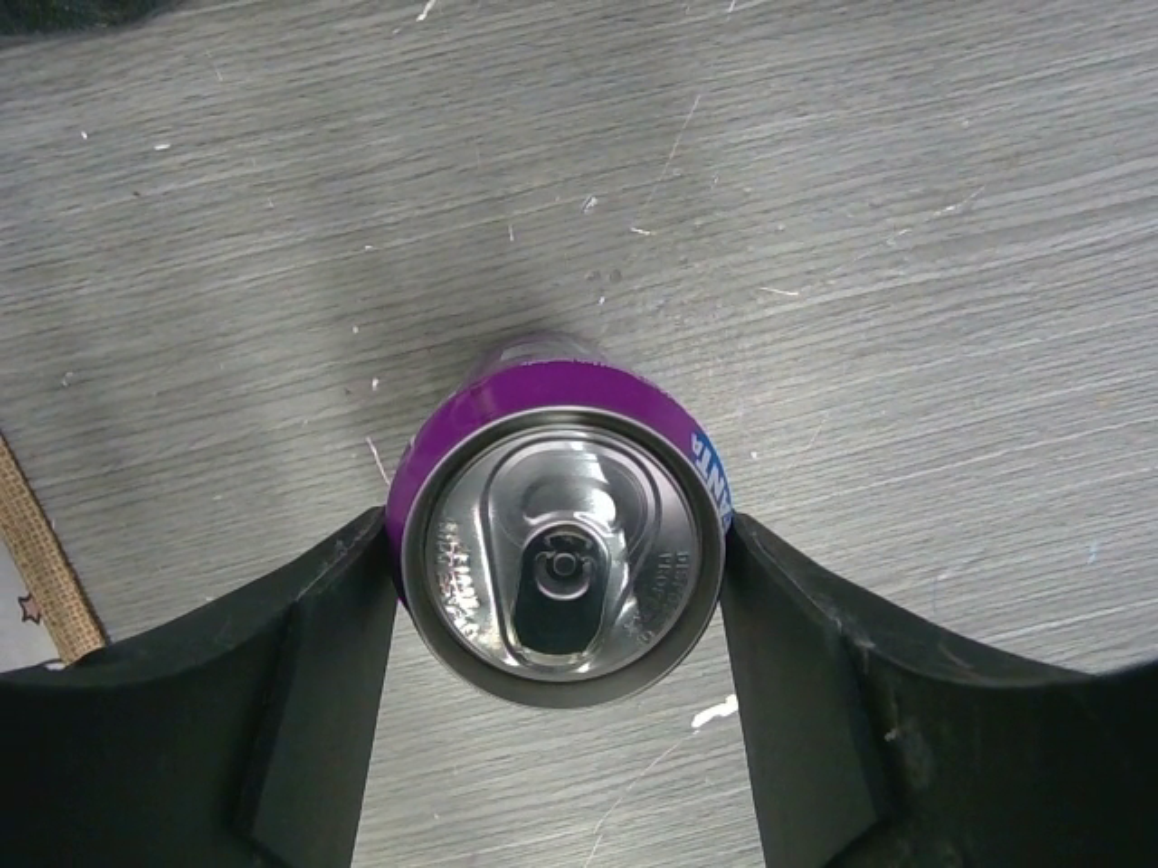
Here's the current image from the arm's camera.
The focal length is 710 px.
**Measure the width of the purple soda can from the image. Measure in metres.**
I'd say 0.061 meters.

